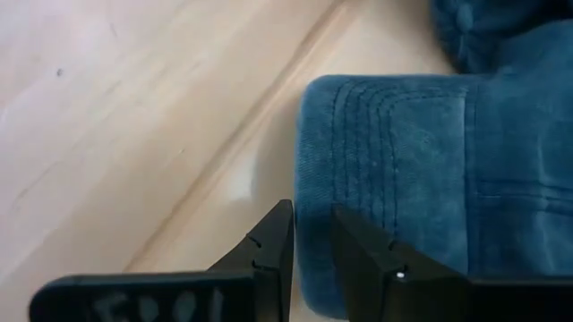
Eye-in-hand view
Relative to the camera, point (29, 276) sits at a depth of 10.9 centimeters.
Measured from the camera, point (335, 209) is 9.8 centimeters away.
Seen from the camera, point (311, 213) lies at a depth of 11.4 centimeters.
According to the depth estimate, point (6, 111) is 11.2 centimeters from the camera.
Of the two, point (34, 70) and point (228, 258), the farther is point (34, 70).
